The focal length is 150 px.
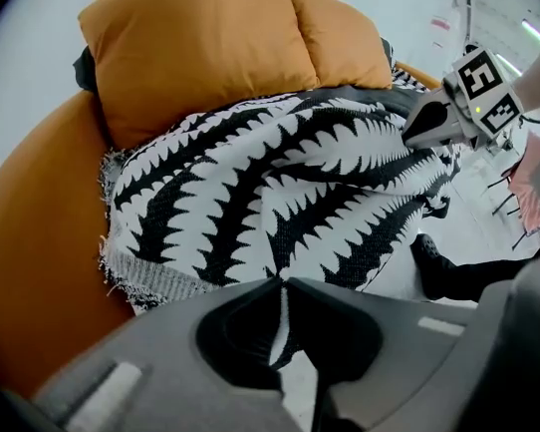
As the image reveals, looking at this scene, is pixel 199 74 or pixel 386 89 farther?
pixel 386 89

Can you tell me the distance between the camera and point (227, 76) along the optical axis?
0.698 feet

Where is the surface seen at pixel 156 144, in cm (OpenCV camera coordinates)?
(-16.5, -10.0, 17.7)

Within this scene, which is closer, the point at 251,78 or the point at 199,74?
the point at 199,74

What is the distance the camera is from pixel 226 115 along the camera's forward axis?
0.582 feet

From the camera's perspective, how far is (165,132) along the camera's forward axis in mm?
233

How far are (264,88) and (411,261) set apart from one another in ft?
2.570

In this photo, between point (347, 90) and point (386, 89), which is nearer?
point (347, 90)

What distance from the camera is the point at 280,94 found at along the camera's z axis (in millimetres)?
304

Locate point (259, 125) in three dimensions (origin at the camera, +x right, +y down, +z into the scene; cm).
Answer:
(-1.5, -11.5, 17.3)

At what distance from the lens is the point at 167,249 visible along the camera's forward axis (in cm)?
13.4

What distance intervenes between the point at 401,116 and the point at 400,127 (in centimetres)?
6.2

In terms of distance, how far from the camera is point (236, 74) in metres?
0.217

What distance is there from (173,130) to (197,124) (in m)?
0.072

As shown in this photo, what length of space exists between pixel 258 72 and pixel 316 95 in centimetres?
14.3

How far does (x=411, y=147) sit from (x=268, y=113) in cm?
23.4

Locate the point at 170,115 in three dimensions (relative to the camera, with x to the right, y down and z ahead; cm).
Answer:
(-18.5, -17.9, 21.5)

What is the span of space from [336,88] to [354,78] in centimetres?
10.9

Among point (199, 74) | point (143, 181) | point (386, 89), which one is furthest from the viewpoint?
point (386, 89)

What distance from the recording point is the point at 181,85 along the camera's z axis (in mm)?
189

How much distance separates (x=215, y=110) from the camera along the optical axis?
25.9 centimetres

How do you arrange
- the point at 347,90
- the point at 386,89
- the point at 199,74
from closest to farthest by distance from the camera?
the point at 199,74 < the point at 347,90 < the point at 386,89

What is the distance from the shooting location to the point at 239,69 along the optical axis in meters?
0.213
